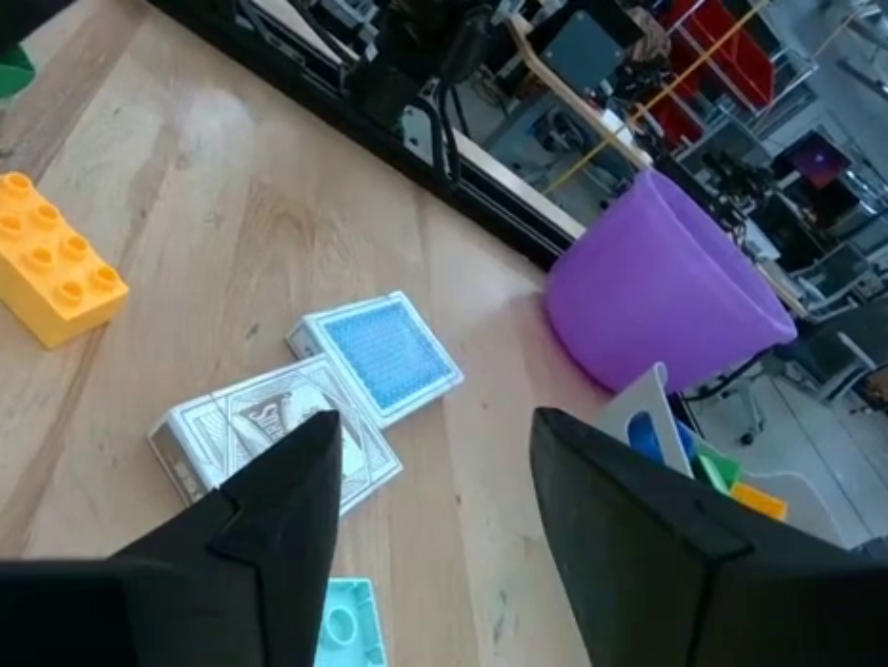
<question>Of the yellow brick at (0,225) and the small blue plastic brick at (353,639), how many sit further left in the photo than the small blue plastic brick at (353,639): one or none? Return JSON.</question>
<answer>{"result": "one"}</answer>
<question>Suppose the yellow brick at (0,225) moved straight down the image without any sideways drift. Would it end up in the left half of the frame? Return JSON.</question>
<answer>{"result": "yes"}</answer>
